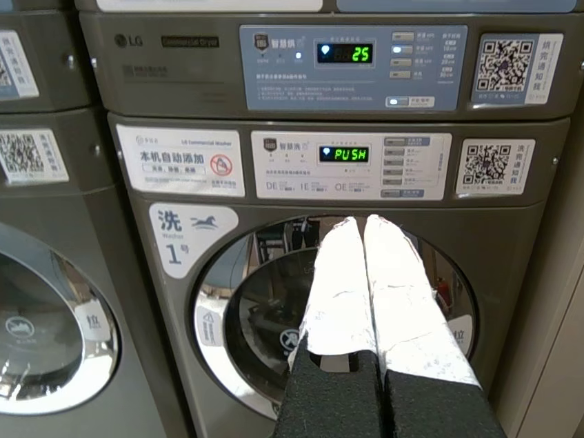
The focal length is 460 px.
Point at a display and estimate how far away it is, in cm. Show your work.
Position in the image: (334, 52)
Opposite edges: (317, 53), (373, 53)
Apparent span = 373 - 317 = 56 px
Real span: about 7.0 cm
Distance = focal length * real span / apparent span = 460 * 7.0 / 56 = 57.5 cm
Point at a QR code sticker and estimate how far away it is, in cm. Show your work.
Position in the image: (505, 59)
Opposite edges: (505, 91), (506, 39)
Apparent span = sqrt((506 - 505)^2 + (91 - 39)^2) = 52 px
Real span: about 6.3 cm
Distance = focal length * real span / apparent span = 460 * 6.3 / 52 = 55.7 cm
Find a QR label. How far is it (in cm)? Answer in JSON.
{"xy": [27, 150], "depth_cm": 69.6}
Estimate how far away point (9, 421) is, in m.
1.066
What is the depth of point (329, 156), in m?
0.649
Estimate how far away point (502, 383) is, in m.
0.971
